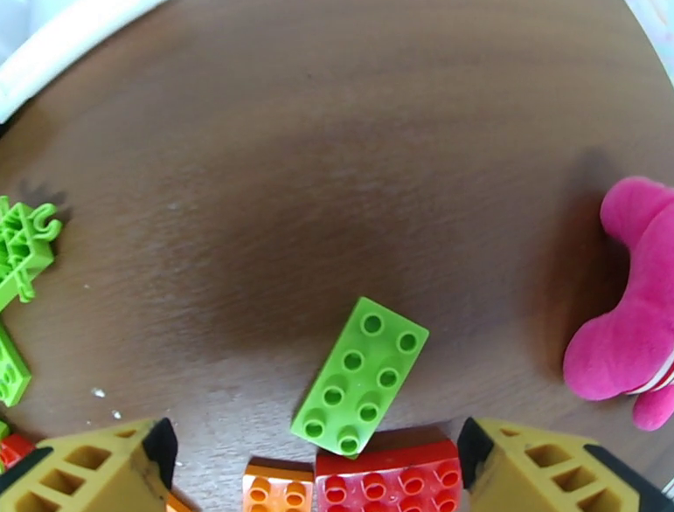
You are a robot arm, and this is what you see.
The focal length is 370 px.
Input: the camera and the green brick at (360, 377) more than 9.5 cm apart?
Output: Yes.
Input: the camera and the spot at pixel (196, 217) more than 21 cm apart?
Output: No.
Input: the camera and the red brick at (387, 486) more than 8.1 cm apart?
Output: Yes.
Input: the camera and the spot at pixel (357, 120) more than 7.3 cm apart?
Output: Yes.
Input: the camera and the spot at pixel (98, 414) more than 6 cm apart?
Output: Yes.
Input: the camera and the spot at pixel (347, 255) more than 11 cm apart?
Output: Yes.
